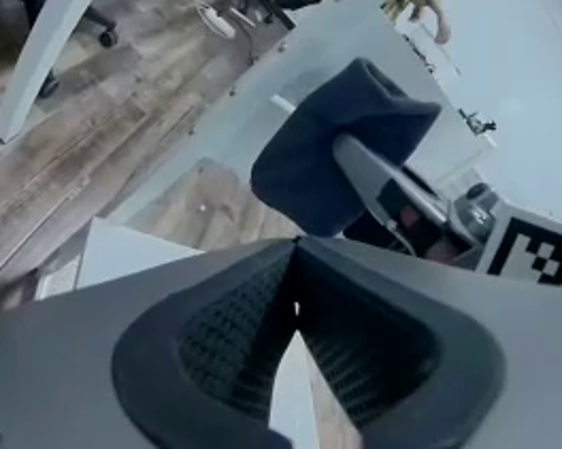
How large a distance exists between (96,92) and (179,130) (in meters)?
0.316

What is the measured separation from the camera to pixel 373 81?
0.662 feet

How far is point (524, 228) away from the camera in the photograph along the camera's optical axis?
16.4 centimetres

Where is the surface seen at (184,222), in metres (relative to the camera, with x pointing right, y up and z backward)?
(-0.294, -0.002, -1.003)

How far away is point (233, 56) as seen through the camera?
154.9cm

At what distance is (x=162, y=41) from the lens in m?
1.164

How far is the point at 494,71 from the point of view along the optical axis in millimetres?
2350

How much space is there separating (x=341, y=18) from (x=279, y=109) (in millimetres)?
101

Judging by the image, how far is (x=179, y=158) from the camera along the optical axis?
310 mm

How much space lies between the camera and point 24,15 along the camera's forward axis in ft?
2.316

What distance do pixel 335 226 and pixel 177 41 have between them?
4.477 feet

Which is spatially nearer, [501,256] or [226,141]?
[501,256]

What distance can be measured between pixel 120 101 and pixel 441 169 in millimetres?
957

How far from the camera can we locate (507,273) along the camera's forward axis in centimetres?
17.4

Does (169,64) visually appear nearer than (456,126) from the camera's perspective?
No

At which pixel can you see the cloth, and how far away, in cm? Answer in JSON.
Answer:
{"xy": [303, 160], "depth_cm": 23.2}

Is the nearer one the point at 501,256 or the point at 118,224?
the point at 501,256

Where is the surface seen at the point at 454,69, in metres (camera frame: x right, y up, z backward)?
(0.911, 0.736, -1.386)
